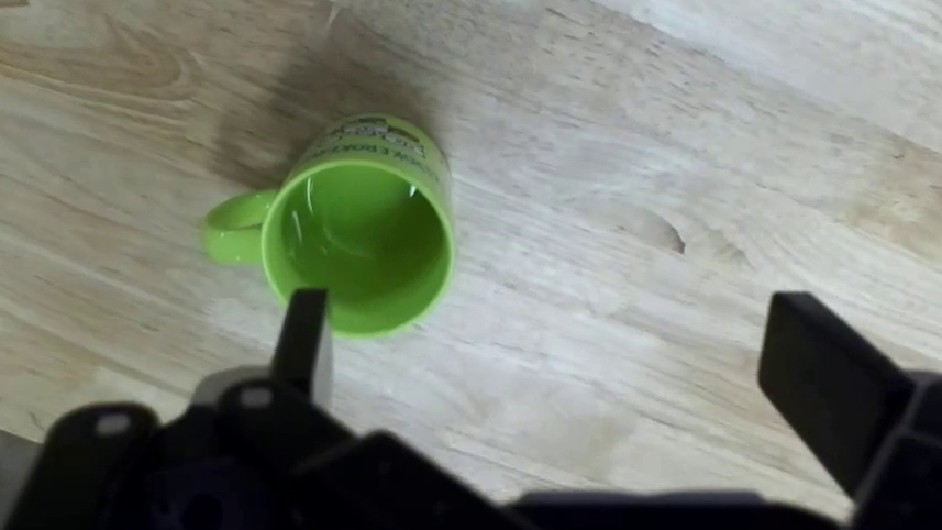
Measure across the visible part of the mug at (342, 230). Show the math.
Real span: about 8.7 cm
Edges: (296, 164), (408, 323)
Apparent span = sqrt((408 - 296)^2 + (323 - 164)^2) = 194 px
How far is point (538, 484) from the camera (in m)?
0.50
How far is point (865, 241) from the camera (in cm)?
43.6
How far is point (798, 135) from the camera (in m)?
0.42
